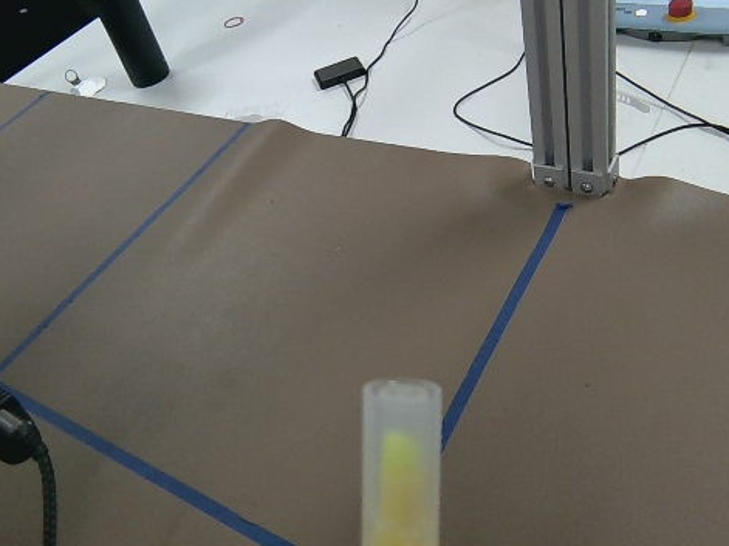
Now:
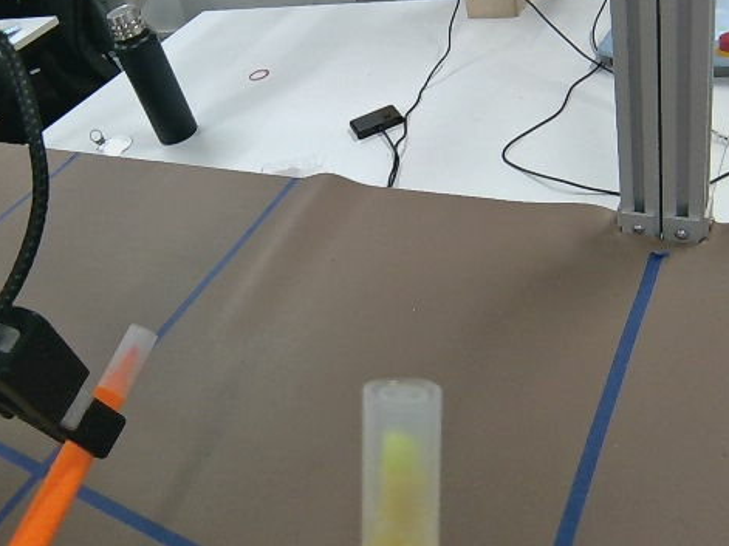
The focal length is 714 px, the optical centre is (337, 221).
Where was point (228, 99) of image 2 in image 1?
[202, 45]
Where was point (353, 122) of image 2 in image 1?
[317, 72]
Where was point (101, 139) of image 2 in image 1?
[76, 80]
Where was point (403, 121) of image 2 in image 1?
[365, 73]
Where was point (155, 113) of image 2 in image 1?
[127, 56]
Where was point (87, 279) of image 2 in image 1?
[45, 211]
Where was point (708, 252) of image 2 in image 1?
[609, 205]
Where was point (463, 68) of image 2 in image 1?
[429, 24]
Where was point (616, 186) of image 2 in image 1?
hidden
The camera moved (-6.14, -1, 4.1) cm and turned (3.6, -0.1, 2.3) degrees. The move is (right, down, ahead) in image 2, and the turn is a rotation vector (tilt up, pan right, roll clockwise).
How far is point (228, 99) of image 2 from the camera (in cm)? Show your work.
Match in image 1: (202, 45)
Lens distortion: small
With the camera's turn undone = (202, 45) rotated by (-3.6, 0.1, -2.3) degrees = (199, 97)
Shift in x = 199 - 228 = -29 px
Pixels from centre = 199 - 337 = -138 px
Depth = (focal length · move right - pixels from centre · move ahead) / shift = (714 · (-6.14) - (-138) · 4.1) / (-29) = (-4383.96 - (-565.8)) / (-29) = -3818.16 / (-29) = 131.7 cm
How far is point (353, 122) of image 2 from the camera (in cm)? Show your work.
Match in image 1: (317, 72)
Lens distortion: small
With the camera's turn undone = (317, 72) rotated by (-3.6, 0.1, -2.3) degrees = (313, 119)
Shift in x = 313 - 353 = -40 px
Pixels from centre = 313 - 337 = -24 px
Depth = (focal length · move right - pixels from centre · move ahead) / shift = (714 · (-6.14) - (-24) · 4.1) / (-40) = (-4383.96 - (-98.4)) / (-40) = -4285.56 / (-40) = 107.1 cm
